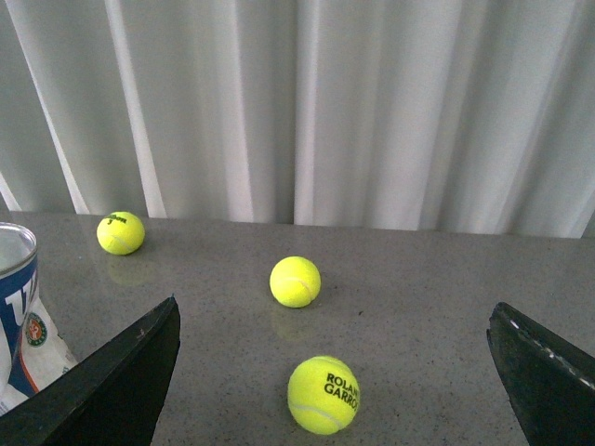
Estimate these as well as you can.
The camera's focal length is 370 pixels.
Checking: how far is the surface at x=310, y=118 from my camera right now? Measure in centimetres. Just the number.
58.5

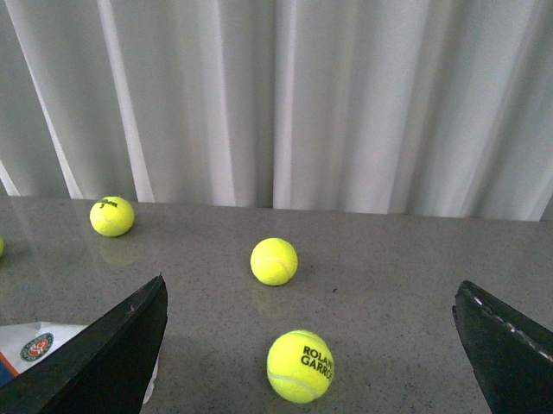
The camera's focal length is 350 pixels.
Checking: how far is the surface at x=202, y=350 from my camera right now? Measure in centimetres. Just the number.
40.3

